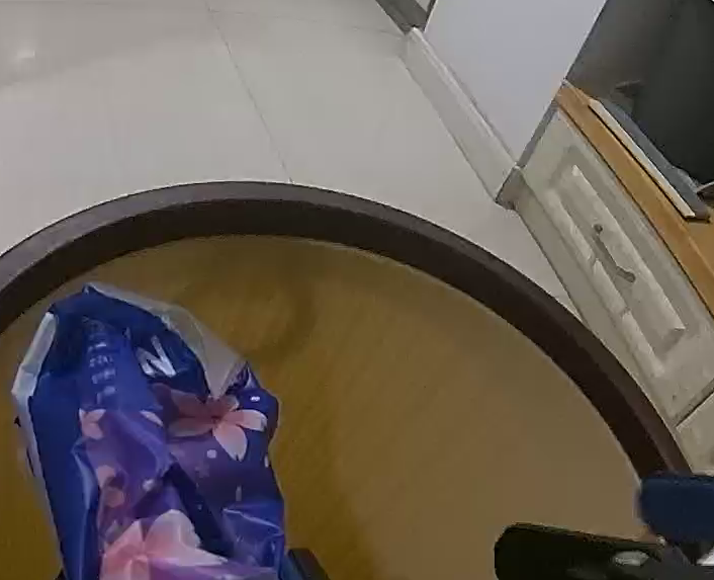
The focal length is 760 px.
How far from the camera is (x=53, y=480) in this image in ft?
0.385

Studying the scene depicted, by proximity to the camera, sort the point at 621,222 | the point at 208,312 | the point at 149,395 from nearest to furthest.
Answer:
the point at 149,395, the point at 208,312, the point at 621,222

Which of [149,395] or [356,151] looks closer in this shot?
[149,395]

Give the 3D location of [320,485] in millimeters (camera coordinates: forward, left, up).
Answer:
(346, 16, -91)

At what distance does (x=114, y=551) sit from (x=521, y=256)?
1.142 m

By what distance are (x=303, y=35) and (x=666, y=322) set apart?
0.918m

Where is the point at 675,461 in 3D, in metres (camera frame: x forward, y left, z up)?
(0.237, -0.110, -0.053)

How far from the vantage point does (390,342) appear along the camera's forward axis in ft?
0.951

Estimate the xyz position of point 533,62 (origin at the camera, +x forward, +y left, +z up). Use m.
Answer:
(1.203, -0.304, 0.379)

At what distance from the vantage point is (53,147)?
3.309 ft

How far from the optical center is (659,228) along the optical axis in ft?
3.234

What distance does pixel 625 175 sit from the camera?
1041 mm

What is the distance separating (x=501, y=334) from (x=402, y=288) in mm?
40

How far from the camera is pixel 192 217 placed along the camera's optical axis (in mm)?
231

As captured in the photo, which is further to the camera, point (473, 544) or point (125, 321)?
point (473, 544)

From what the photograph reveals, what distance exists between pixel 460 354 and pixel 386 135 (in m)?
1.081

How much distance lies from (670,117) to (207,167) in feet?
2.274

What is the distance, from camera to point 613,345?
108.1cm

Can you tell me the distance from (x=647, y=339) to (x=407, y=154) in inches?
20.38

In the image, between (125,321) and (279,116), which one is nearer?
(125,321)

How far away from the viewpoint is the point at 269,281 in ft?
0.875

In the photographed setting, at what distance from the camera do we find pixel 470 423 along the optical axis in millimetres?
294

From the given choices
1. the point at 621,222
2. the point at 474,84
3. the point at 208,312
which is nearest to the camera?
the point at 208,312
